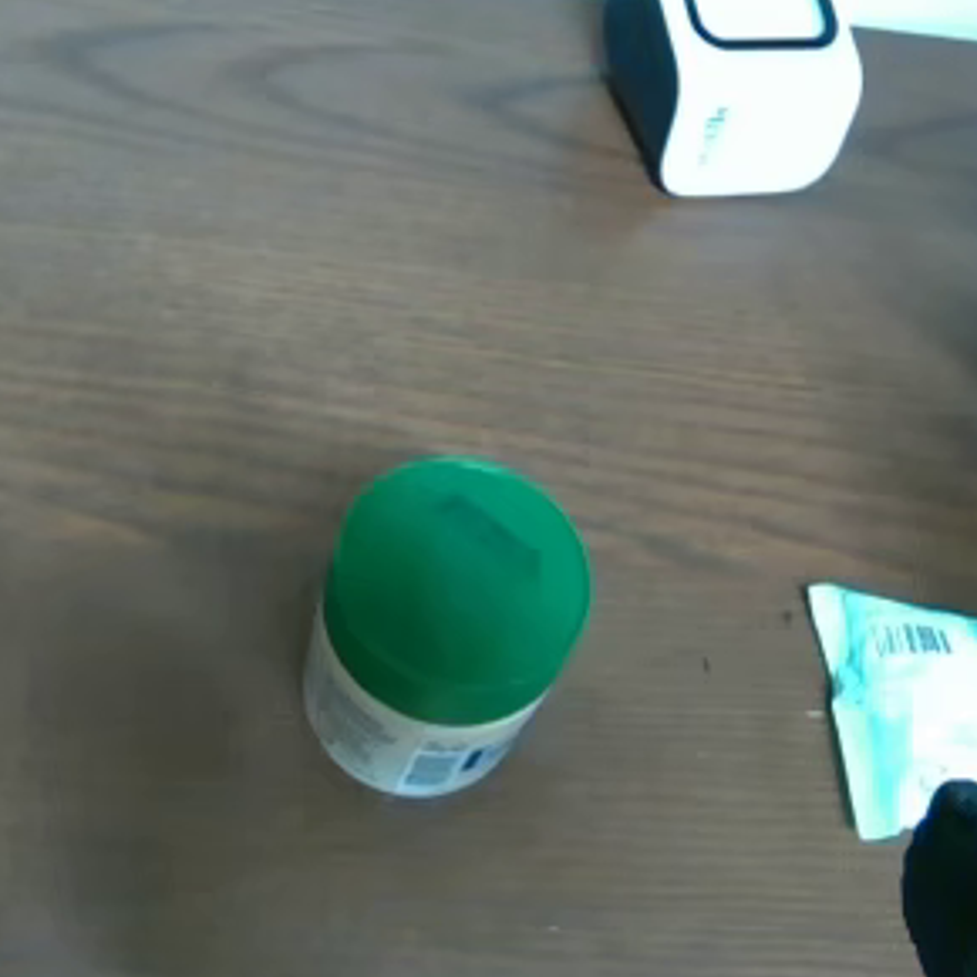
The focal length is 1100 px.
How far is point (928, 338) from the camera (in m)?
0.469
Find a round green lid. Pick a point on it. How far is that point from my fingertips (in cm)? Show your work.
Where the fingertips would meet: pixel (372, 843), depth ≈ 9.5 cm
Round green lid: pixel (459, 574), depth ≈ 27.0 cm
Ahead = object depth - fingertip depth = 27.0 - 9.5 = 17.5 cm
Right of the fingertips ≈ 2.0 cm
Down from the fingertips ≈ -0.5 cm
Distance = √(ahead² + right² + down²) = √(17.5² + 2.0² + (-0.5)²) = 17.6 cm
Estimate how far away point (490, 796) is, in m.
0.326
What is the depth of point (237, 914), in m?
0.297
